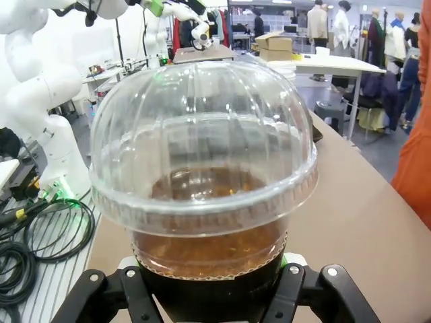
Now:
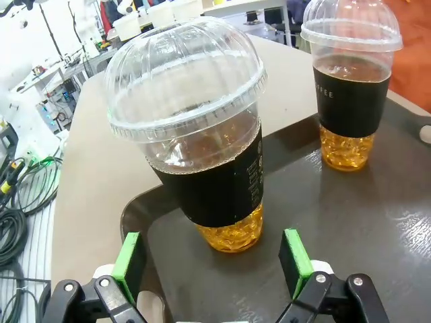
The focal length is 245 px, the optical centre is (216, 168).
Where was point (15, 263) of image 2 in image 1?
[15, 311]
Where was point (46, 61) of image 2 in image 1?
[106, 62]
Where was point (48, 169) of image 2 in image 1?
[72, 210]
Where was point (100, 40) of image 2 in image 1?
[166, 56]
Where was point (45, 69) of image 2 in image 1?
[102, 70]
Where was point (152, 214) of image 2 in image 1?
out of view
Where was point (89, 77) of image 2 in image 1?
hidden
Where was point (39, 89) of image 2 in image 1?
[91, 88]
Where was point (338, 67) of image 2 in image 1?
out of view
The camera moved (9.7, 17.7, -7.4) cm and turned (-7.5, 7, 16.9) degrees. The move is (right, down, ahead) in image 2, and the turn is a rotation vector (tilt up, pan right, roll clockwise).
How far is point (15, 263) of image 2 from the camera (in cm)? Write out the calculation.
Match in image 1: (15, 311)
Lens distortion: too large to triangulate
Estimated depth ≈ 41.7 cm
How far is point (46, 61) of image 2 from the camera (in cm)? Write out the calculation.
Match in image 1: (106, 62)
Lens distortion: too large to triangulate
Estimated depth ≈ 186.7 cm
